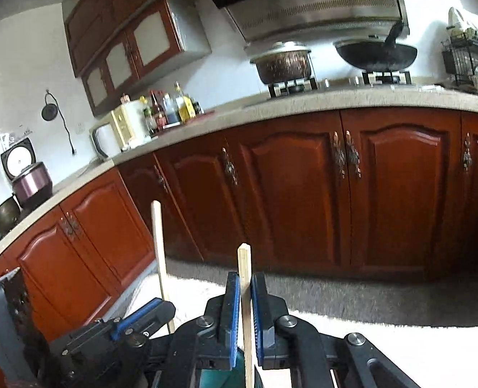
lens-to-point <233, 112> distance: 710 mm
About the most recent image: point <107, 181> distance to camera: 1130 mm
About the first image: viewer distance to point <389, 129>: 518 mm
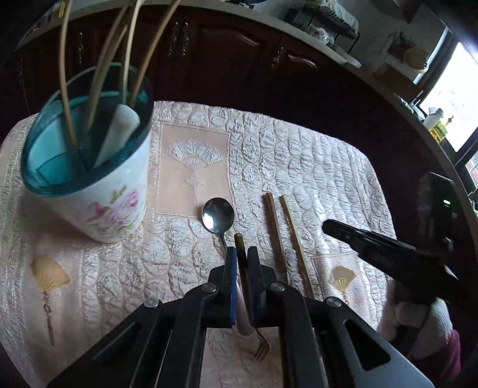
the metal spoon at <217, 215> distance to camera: 217 mm
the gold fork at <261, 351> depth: 150 mm
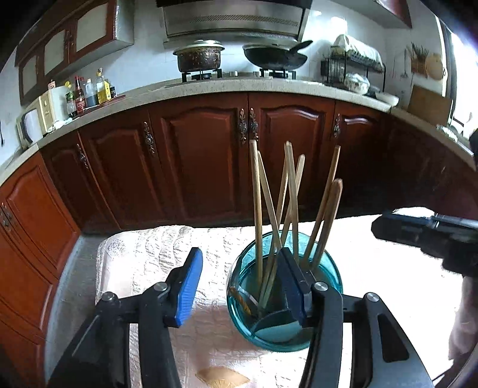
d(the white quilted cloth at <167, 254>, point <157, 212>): 734 mm
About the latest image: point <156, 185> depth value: 840 mm
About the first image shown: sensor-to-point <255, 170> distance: 802 mm
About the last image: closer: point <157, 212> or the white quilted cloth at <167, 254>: The white quilted cloth at <167, 254>
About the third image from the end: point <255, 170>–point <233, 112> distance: 221 mm
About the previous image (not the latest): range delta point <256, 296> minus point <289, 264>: -141 mm
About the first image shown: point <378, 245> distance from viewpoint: 703 mm
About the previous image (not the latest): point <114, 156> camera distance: 86 mm
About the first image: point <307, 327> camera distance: 68 mm
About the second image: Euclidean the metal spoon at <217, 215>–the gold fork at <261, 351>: 167 mm
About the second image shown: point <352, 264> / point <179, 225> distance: 272 mm
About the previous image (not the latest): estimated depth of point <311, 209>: 282 mm
